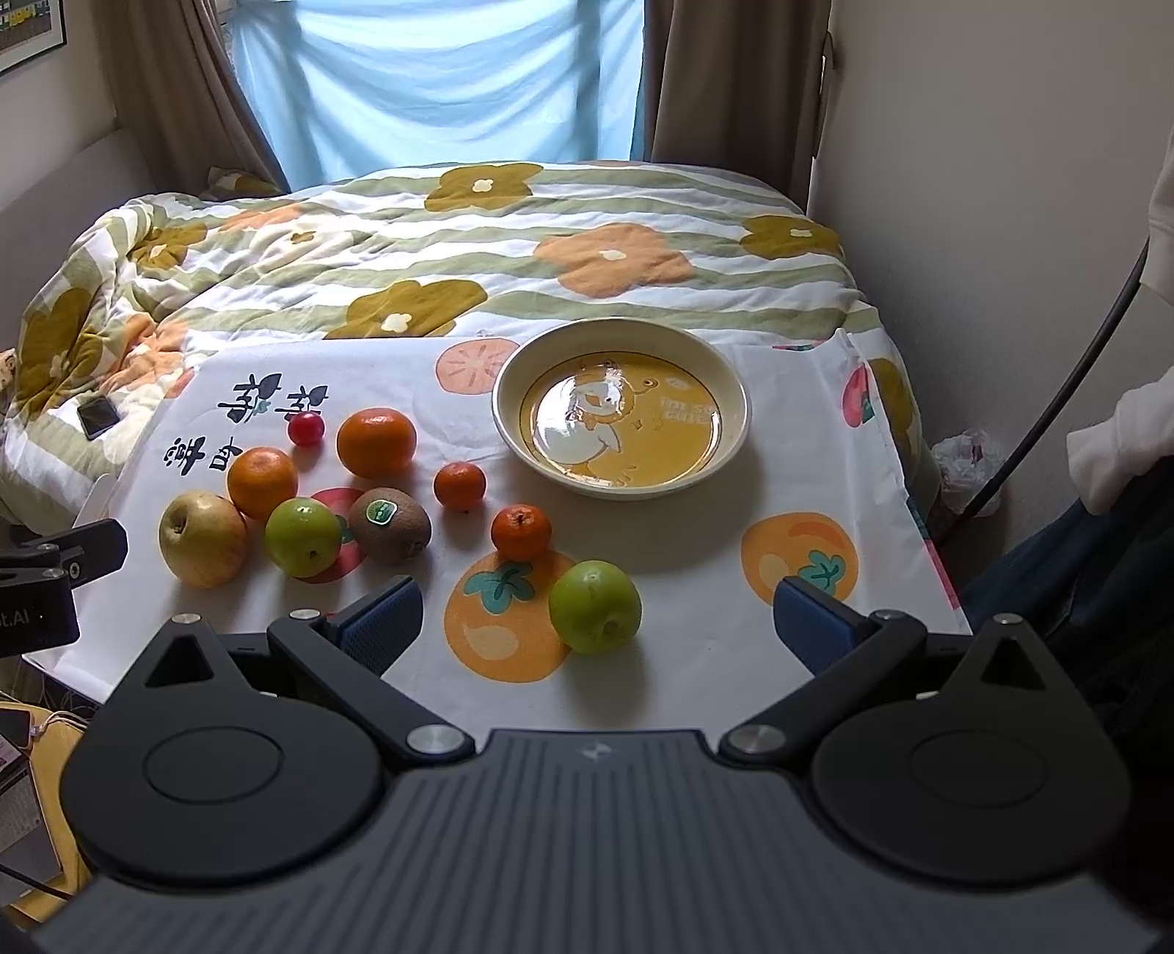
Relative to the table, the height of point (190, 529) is 5.7 cm.
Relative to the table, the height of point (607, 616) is 4.1 cm.
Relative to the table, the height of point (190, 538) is 5.4 cm.
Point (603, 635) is 3.1 cm above the table.
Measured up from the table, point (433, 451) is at 0.0 cm.
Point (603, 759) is 25.2 cm above the table.
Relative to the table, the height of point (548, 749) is 25.1 cm.
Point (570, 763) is 25.3 cm above the table.
